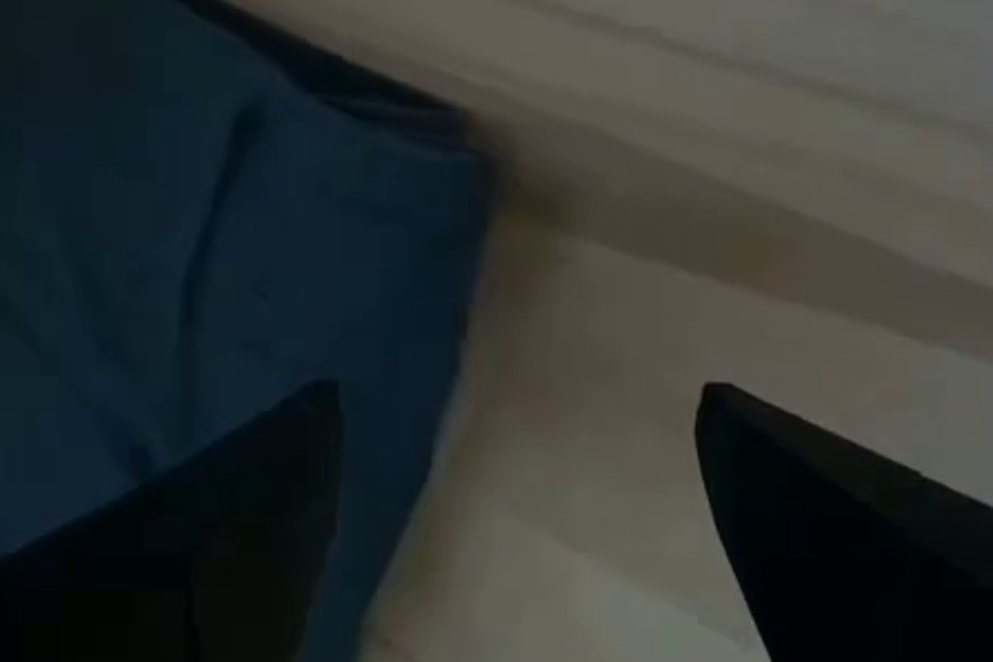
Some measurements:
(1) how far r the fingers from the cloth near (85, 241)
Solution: 15.5 cm
